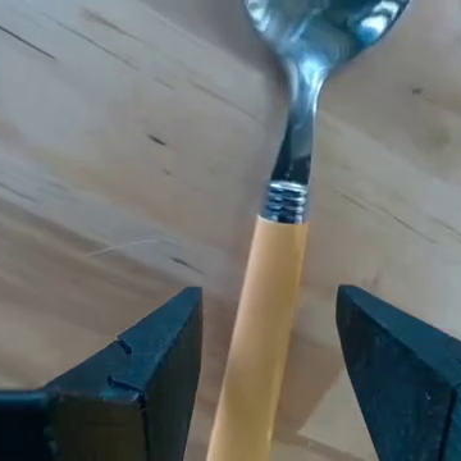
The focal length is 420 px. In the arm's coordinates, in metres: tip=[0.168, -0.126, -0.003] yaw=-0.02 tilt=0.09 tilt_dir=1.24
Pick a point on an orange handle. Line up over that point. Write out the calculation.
Orange handle: at (260, 333)
Going straight down, the gripper lands at: (274, 299)
Offset right in the image ≈ -0.003 m
Offset up in the image ≈ -0.010 m
Image right, in the arm's axes = (cos(yaw), sin(yaw)) = (cos(-0.02), sin(-0.02)) = (1.000, -0.020)
Image up, in the arm's axes = (-sin(yaw), cos(yaw)) = (0.020, 1.000)
Move = offset right × image right + offset up × image up = -0.003 × (1.000, -0.020) + (-0.010) × (0.020, 1.000) = (-0.003, -0.010) m
Target = tip + move = (0.168, -0.126) + (-0.003, -0.010) = (0.165, -0.136) m
Distance to move = √((-0.003)² + (-0.010)²) = 0.010 m
Lined up to begin with (within 0.02 m)? 0.010 < 0.02, so yes
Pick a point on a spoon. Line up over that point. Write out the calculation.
Spoon: at (279, 192)
Going straight down, the gripper lands at: (274, 299)
Offset right in the image ≈ 0.001 m
Offset up in the image ≈ 0.029 m
Image right, in the arm's axes = (cos(yaw), sin(yaw)) = (cos(-0.02), sin(-0.02)) = (1.000, -0.020)
Image up, in the arm's axes = (-sin(yaw), cos(yaw)) = (0.020, 1.000)
Move = offset right × image right + offset up × image up = 0.001 × (1.000, -0.020) + 0.029 × (0.020, 1.000) = (0.002, 0.029) m
Target = tip + move = (0.168, -0.126) + (0.002, 0.029) = (0.170, -0.097) m
Distance to move = √(0.002² + 0.029²) = 0.029 m
Lined up to begin with (within 0.02 m)? 0.029 ≥ 0.02, so no
